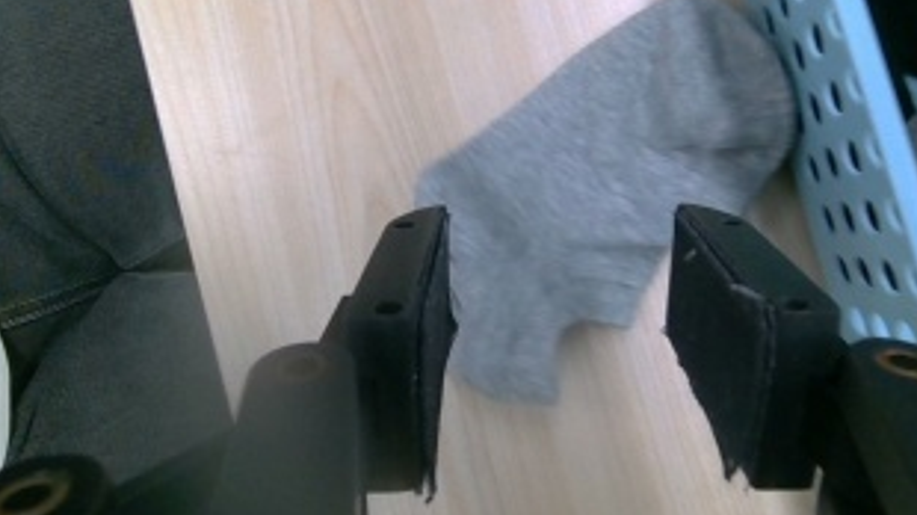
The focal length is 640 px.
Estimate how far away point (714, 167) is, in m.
0.197
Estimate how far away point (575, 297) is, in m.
0.203
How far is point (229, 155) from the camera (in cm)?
23.3
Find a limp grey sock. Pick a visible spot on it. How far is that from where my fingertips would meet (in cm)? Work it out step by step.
Where the fingertips would meet: at (555, 268), depth ~ 11.2 cm
Limp grey sock: at (652, 128), depth ~ 20.2 cm
Forward = object depth - fingertip depth = 20.2 - 11.2 = 9.0 cm
Right of the fingertips ~ 3.8 cm
Down from the fingertips ~ -3.7 cm
Total distance = sqrt(forward**2 + right**2 + down**2) = sqrt(9.0**2 + 3.8**2 + (-3.7)**2) = 10.4 cm
